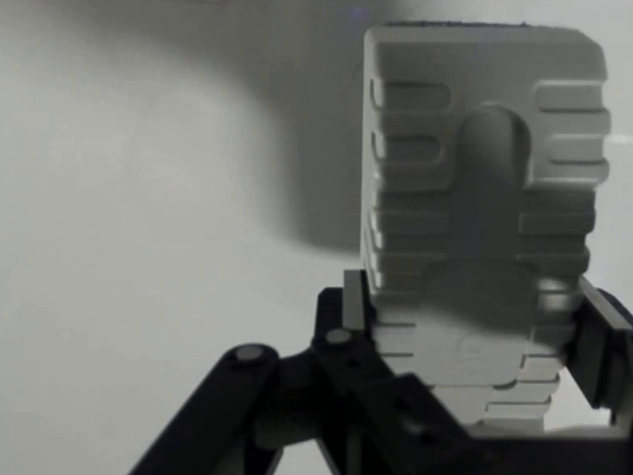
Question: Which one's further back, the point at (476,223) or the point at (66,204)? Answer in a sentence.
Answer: Between the point at (476,223) and the point at (66,204), the object deeper in the scene is the point at (66,204).

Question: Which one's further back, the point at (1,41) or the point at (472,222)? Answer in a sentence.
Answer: Between the point at (1,41) and the point at (472,222), the object deeper in the scene is the point at (1,41).

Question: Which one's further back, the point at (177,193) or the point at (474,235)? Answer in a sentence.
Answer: Between the point at (177,193) and the point at (474,235), the object deeper in the scene is the point at (177,193).

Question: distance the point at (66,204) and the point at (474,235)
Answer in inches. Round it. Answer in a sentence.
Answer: Measured point to point, the point at (66,204) and the point at (474,235) are 9 inches apart.

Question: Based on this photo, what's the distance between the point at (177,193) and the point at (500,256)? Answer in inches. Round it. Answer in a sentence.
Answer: Measured in 3D, the distance from the point at (177,193) to the point at (500,256) is 8 inches.

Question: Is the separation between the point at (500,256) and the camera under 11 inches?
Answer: yes

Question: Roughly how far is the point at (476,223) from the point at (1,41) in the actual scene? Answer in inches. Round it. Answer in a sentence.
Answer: The real-world distance between the point at (476,223) and the point at (1,41) is approximately 10 inches.

